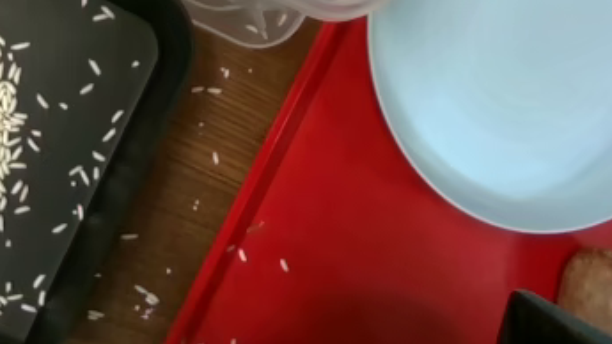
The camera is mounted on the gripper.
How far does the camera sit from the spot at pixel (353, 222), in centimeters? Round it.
28 centimeters.
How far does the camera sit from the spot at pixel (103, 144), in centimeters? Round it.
23 centimeters.
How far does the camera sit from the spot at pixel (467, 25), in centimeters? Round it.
27 centimeters.
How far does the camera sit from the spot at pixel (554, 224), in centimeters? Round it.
29 centimeters.
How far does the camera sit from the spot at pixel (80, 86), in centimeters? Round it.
23 centimeters.
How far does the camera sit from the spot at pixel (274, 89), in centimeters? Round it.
26 centimeters.
